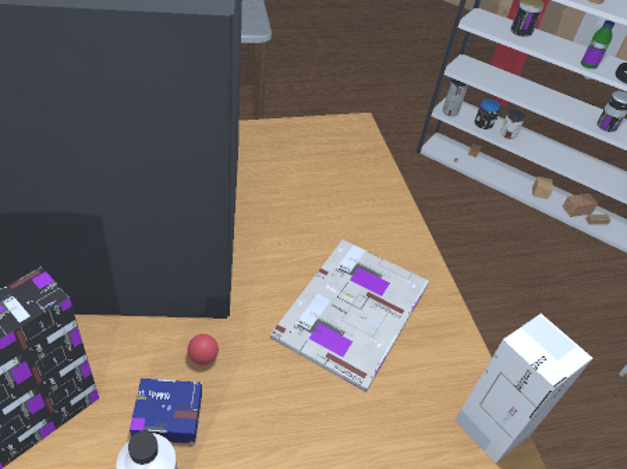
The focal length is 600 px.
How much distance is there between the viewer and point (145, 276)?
813 mm

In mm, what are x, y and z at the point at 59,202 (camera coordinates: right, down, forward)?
(-305, -38, 704)

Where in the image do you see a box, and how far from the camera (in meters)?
[521,386], 0.693 meters

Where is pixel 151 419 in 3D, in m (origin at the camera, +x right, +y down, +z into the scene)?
(-0.202, 0.231, 0.744)

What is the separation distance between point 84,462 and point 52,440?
0.173 feet

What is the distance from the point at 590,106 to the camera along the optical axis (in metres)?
2.19

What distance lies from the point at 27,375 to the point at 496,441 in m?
0.56

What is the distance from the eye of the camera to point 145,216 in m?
0.73

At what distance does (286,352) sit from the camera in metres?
0.87

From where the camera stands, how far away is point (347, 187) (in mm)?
1123

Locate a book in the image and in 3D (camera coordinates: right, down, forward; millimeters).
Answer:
[351, 313], at (56, 119, 915)

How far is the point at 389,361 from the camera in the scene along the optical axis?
877mm

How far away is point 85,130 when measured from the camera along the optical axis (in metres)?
0.63

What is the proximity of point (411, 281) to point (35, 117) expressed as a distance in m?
0.60

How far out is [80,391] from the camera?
0.74 metres

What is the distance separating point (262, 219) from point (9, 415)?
1.685 ft

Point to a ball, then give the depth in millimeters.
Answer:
(202, 350), 808 millimeters
